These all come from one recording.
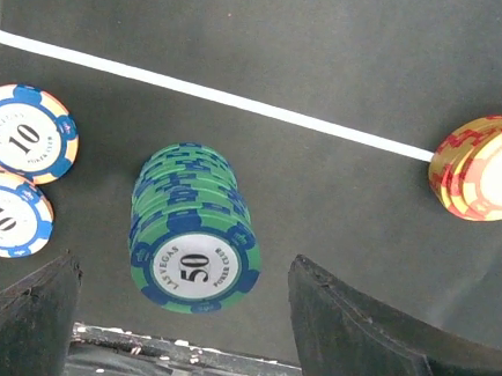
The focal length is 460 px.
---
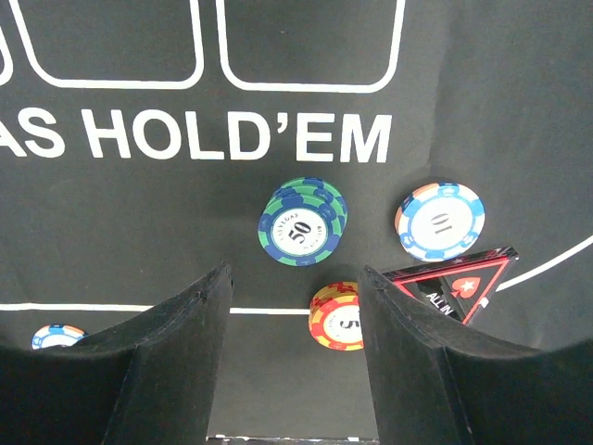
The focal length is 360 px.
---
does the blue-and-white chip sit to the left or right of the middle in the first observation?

left

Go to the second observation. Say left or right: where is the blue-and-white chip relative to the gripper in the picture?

right

